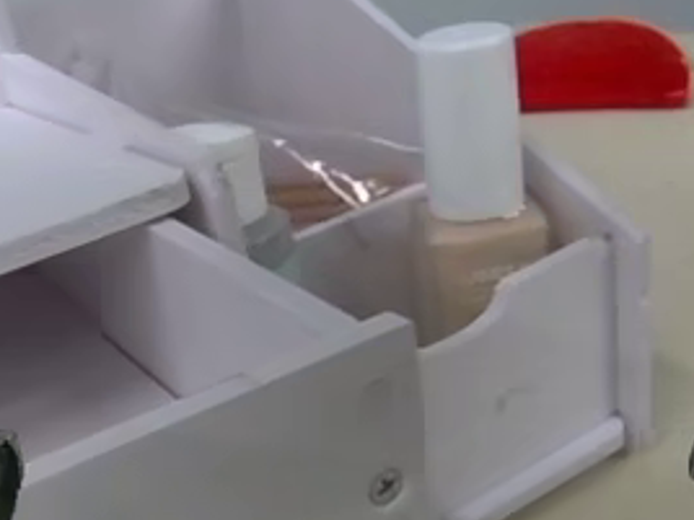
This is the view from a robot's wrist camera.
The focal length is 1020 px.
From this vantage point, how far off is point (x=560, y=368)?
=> 274 mm
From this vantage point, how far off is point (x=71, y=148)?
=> 244 mm
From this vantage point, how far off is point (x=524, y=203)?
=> 279 mm
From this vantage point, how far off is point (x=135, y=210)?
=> 207 mm
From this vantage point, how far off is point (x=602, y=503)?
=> 272 mm
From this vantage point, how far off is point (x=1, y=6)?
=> 289 mm
